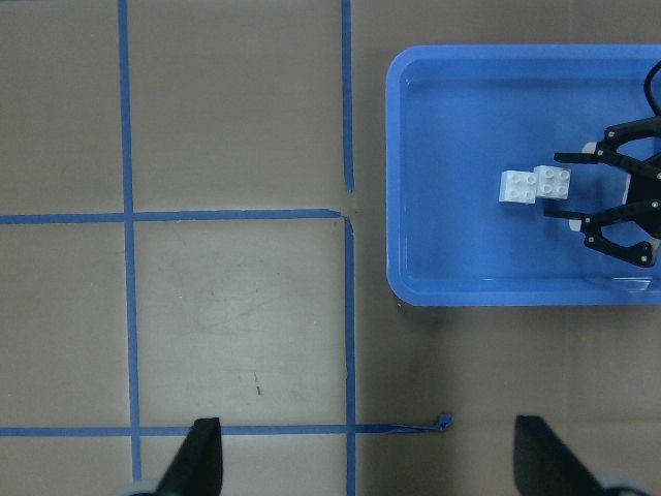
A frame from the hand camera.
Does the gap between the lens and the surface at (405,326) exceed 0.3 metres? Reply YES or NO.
YES
